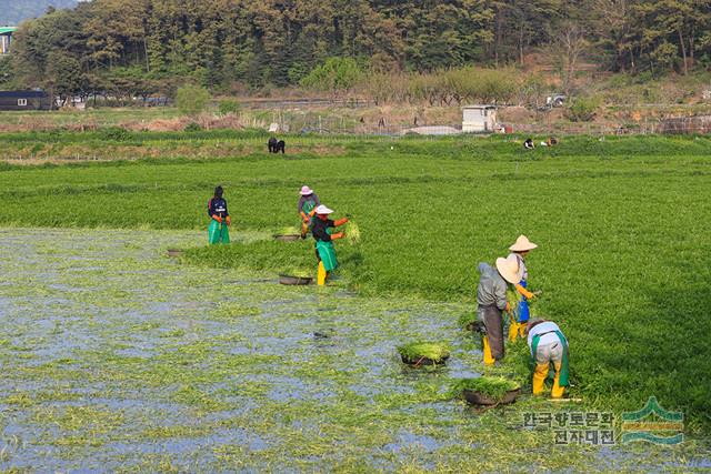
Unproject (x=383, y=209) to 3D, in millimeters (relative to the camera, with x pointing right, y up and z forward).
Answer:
(878, 861, 32000)

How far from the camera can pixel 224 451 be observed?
35.2 feet

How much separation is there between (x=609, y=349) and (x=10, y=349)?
8642 mm

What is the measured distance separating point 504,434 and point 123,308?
921 centimetres

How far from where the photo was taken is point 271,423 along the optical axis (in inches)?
460

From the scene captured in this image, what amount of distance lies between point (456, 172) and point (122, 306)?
29.1m

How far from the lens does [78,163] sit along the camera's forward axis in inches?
2110

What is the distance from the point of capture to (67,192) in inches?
1544

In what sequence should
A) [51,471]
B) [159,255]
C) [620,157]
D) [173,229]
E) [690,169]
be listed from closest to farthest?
[51,471] < [159,255] < [173,229] < [690,169] < [620,157]

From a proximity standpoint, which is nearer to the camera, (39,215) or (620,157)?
(39,215)

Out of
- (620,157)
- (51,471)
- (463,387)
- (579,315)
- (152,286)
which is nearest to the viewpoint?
(51,471)

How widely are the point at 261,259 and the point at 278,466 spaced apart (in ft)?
42.9

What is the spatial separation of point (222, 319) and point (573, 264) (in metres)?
7.33

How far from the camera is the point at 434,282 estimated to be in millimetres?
19469

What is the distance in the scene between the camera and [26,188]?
40156mm

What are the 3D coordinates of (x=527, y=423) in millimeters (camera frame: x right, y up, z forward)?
(1932, -2101, 11617)

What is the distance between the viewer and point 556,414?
1183 centimetres

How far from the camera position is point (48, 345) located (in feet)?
51.0

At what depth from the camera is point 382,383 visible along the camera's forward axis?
13.4 metres

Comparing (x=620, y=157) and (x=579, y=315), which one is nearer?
(x=579, y=315)

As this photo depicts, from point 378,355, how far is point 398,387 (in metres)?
1.75

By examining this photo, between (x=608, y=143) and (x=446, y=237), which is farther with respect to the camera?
(x=608, y=143)

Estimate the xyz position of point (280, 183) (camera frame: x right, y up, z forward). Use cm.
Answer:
(-302, 215, 4162)
